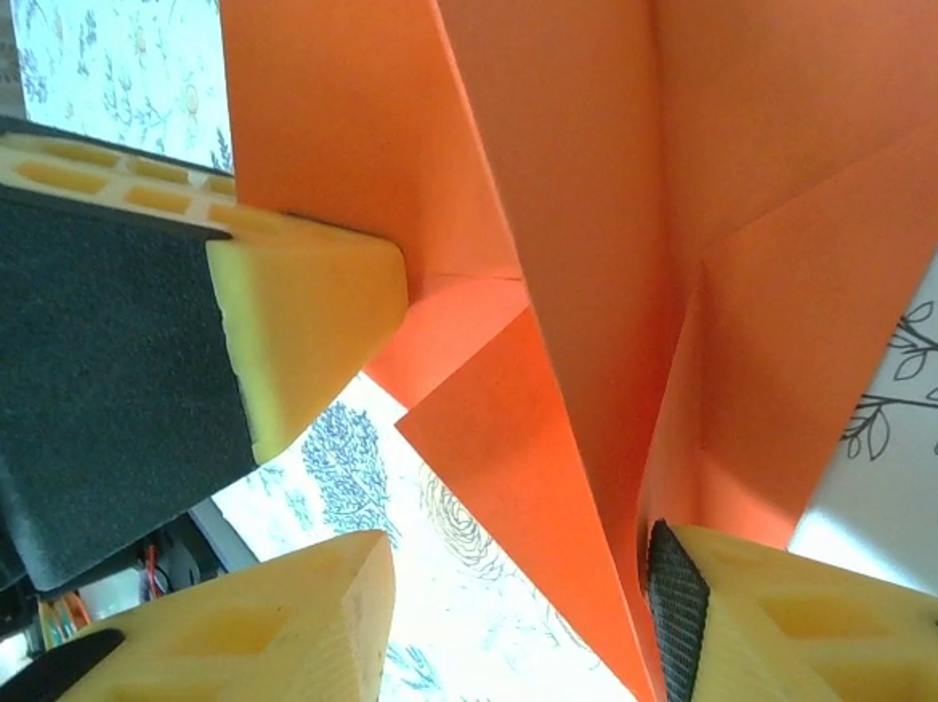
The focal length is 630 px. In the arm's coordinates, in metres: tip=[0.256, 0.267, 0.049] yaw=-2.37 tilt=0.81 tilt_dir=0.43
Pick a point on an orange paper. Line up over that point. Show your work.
Orange paper: at (664, 165)
Spot straight below the gripper: (664, 473)
Offset right in the image ≈ 0.001 m
Offset up in the image ≈ 0.057 m
Image right, in the arm's axes = (cos(yaw), sin(yaw)) = (cos(-2.37), sin(-2.37)) = (-0.717, -0.697)
Image up, in the arm's axes = (-sin(yaw), cos(yaw)) = (0.697, -0.717)
Move = offset right × image right + offset up × image up = 0.001 × (-0.717, -0.697) + 0.057 × (0.697, -0.717) = (0.039, -0.042) m
Goal = tip + move = (0.256, 0.267) + (0.039, -0.042) = (0.295, 0.225) m
Distance to move = √(0.039² + (-0.042)²) = 0.057 m
Already lined up (within 0.02 m)? 0.057 ≥ 0.02, so no
